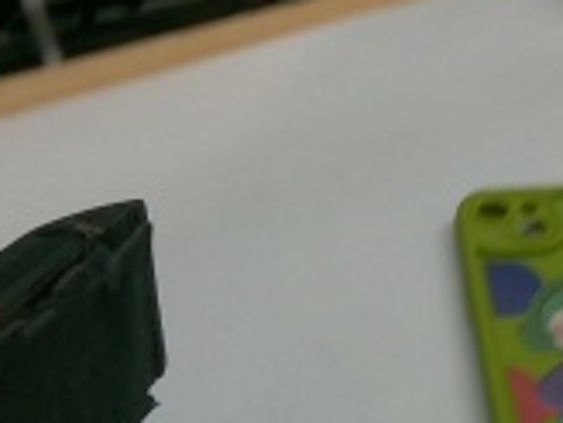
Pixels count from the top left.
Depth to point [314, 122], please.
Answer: ~382 mm
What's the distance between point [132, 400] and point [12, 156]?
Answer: ~325 mm
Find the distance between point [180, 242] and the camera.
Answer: ~316 mm
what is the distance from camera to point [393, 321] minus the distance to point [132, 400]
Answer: ~172 mm
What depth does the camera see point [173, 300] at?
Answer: ~288 mm
